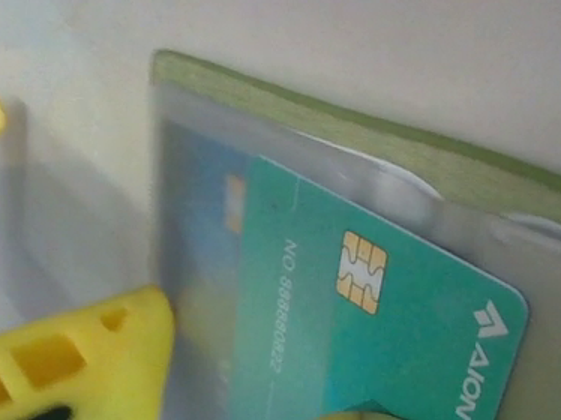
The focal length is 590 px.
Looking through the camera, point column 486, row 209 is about 78 millimeters away.
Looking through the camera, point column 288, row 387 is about 117 millimeters away.
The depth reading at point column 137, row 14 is 134 millimeters.
